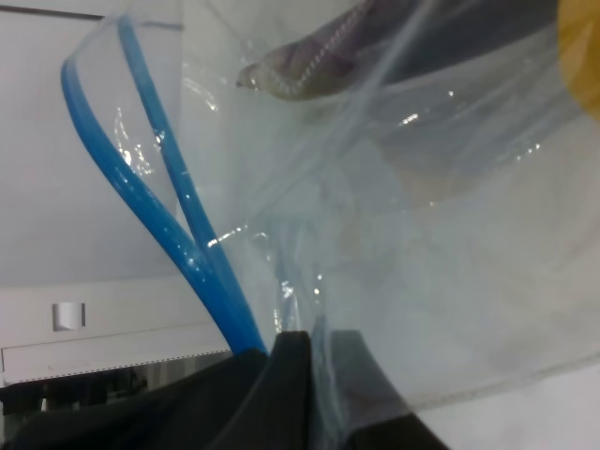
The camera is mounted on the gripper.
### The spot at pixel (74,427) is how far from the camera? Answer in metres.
~0.08 meters

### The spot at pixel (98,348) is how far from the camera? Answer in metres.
~1.35 meters

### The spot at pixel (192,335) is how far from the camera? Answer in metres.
~1.41 meters

